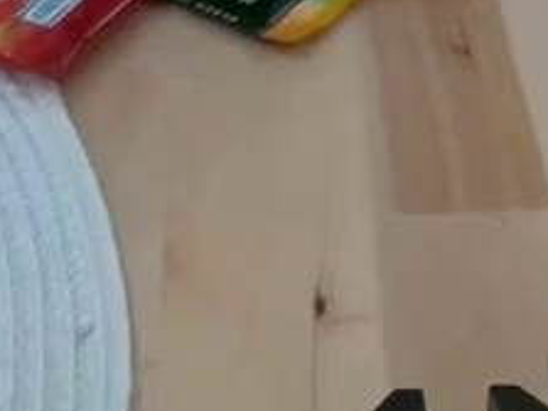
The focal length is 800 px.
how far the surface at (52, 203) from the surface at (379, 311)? 8.1 centimetres
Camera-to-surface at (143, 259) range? 18.5 centimetres
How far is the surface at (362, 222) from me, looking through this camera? 18.9 centimetres
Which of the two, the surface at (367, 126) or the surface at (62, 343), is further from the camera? The surface at (367, 126)
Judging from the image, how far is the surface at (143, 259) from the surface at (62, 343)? 2.6 centimetres
